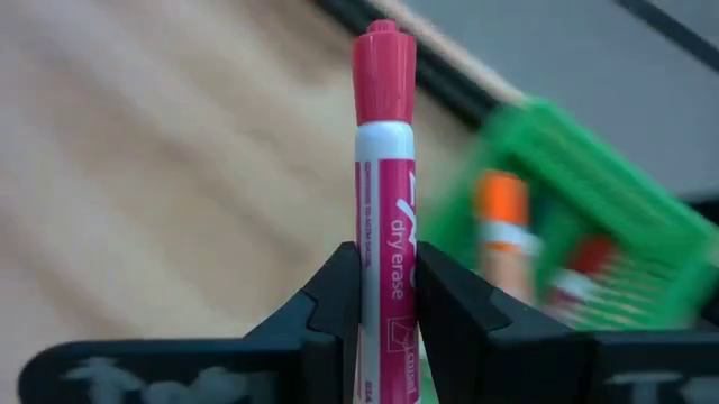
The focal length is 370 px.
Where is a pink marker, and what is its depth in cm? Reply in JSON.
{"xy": [385, 168], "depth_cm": 9.2}
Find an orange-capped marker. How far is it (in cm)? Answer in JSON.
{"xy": [501, 229], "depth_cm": 17.7}
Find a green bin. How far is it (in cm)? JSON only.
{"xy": [562, 202], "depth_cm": 21.1}
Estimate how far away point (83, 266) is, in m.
0.212
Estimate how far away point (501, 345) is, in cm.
5.7
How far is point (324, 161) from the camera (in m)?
0.225
